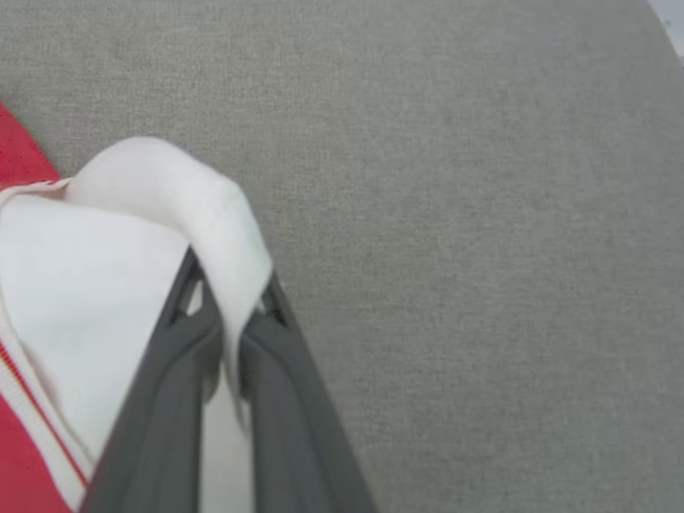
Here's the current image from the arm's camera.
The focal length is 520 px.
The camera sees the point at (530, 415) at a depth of 25.9 cm.
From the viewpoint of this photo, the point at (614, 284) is 29.0 cm away.
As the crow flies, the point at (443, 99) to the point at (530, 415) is 16.6 cm.
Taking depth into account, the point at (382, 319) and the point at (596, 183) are 14.6 cm apart.
